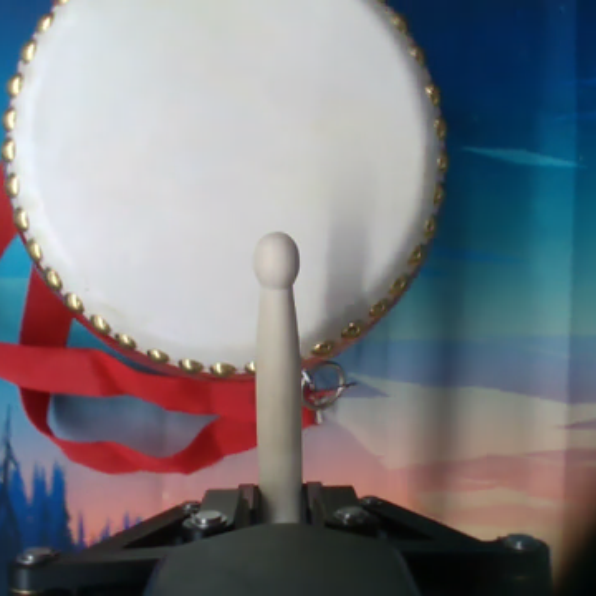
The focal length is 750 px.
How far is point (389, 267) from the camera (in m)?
0.284
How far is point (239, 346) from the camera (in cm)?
28.1
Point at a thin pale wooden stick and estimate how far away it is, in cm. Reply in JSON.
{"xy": [278, 381], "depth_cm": 16.8}
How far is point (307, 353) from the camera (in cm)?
28.7
